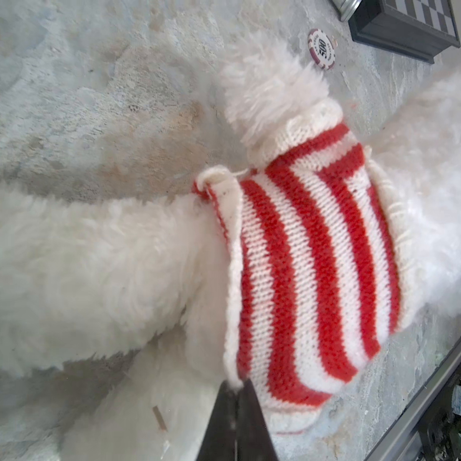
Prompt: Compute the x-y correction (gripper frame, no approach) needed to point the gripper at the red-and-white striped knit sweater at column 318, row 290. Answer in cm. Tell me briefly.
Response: Go 3.0 cm right and 3.4 cm up.

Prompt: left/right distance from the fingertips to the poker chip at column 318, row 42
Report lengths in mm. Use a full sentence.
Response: Lining my fingers up with the poker chip at column 318, row 42 takes a sideways move of 93 mm right.

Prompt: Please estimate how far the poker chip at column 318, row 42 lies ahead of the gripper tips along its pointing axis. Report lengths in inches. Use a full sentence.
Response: In the pointing direction, the distance still to close between the jaws and the poker chip at column 318, row 42 is 10.9 in.

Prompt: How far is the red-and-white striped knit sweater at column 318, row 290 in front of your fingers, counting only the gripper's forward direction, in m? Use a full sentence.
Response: Only counting the approach direction, the red-and-white striped knit sweater at column 318, row 290 is forward of the fingertip plane by 0.012 m.

